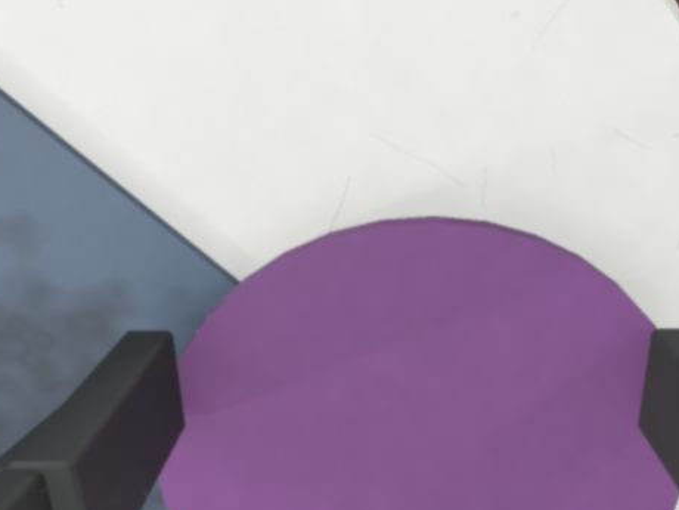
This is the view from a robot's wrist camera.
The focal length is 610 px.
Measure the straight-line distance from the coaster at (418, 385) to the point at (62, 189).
The point at (62, 189) lies at a distance from the coaster at (418, 385) of about 70 mm.

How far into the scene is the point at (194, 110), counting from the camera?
The z-distance from the camera to the point at (194, 110) is 102 mm.

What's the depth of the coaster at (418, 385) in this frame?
The coaster at (418, 385) appears at a camera distance of 111 mm.

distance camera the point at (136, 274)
Along the camera's viewing axis, the point at (136, 274) is 111 mm out.

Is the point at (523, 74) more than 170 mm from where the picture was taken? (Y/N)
N

